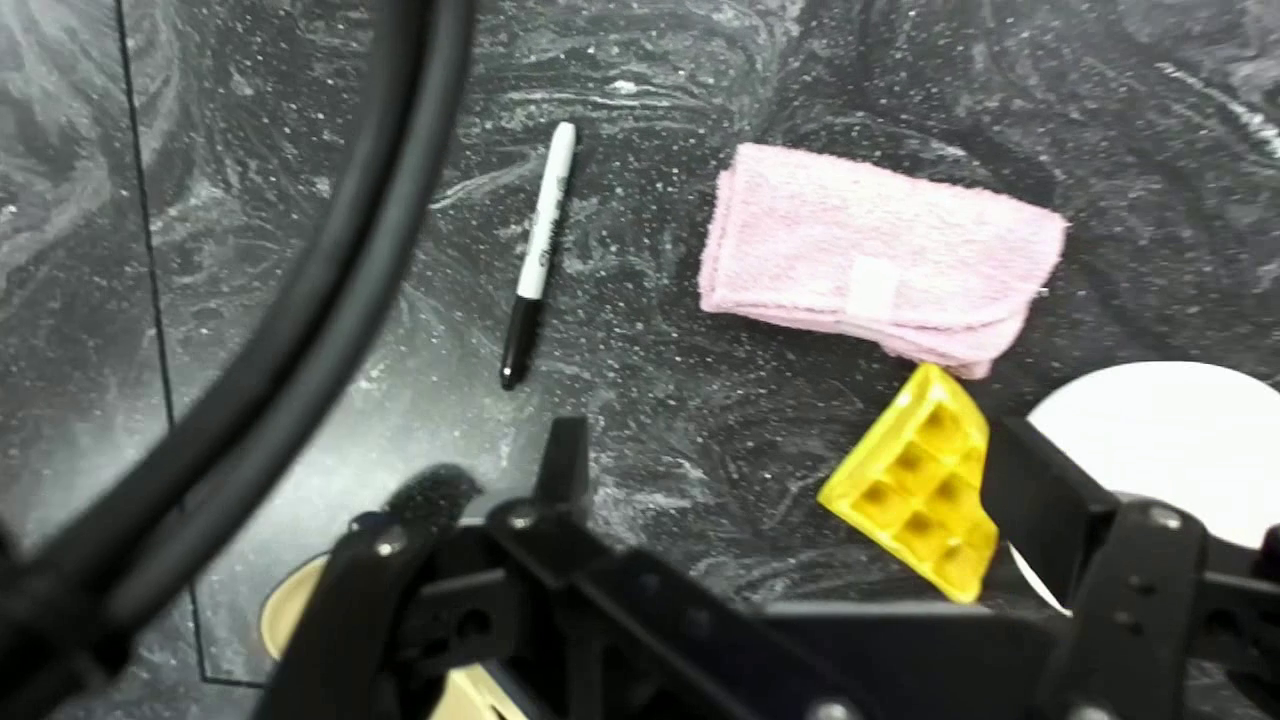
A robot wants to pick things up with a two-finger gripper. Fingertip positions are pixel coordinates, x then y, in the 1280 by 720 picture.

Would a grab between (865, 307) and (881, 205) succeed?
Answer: No

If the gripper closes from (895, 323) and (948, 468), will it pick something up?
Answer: No

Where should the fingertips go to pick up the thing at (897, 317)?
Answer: [[840, 394], [1007, 398]]

